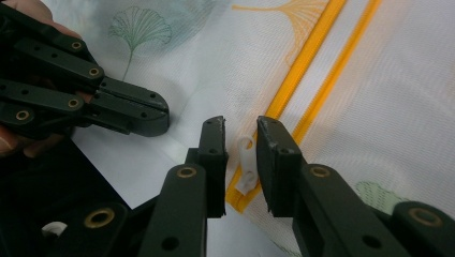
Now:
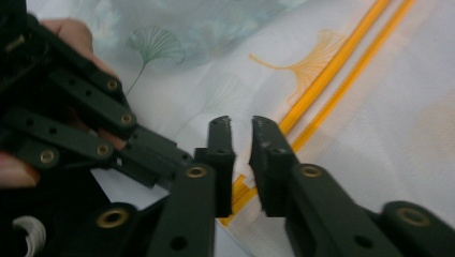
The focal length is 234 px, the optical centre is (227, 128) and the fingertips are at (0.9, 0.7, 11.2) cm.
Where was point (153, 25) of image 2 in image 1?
[133, 5]
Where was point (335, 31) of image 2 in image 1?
out of view
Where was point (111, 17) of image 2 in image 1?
[88, 7]
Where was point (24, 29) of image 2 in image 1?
out of view
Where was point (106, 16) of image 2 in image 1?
[83, 6]
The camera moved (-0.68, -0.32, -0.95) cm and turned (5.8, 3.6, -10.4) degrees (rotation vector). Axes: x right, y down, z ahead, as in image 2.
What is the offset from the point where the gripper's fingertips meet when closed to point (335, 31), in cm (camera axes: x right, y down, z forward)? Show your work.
Same point in image 1: out of view, so can't triangulate
Estimated depth: about 14.1 cm
Right of the camera = (x - centre x) * depth / focal length = (335 - 227) * 14.1 / 234 = 6.5 cm
Down from the camera = (y - centre y) * depth / focal length = (31 - 128) * 14.1 / 234 = -5.8 cm
From the fingertips = (right, down, depth) - fingertips = (6.5, -5.8, 14.1) - (0.9, 0.7, 11.2) = (5.6, -6.5, 2.9) cm
Between the fingers? no
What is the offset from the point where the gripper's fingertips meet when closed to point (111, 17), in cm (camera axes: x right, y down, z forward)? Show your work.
Same point in image 1: (88, 7)
Lens distortion: small, but the parallax is too slight for a reliable depth
Estimated depth: about 22.0 cm
Right of the camera = (x - centre x) * depth / focal length = (111 - 227) * 22.0 / 234 = -10.9 cm
Down from the camera = (y - centre y) * depth / focal length = (17 - 128) * 22.0 / 234 = -10.4 cm
From the fingertips = (right, down, depth) - fingertips = (-10.9, -10.4, 22.0) - (0.9, 0.7, 11.2) = (-11.8, -11.1, 10.8) cm
Between the fingers? no
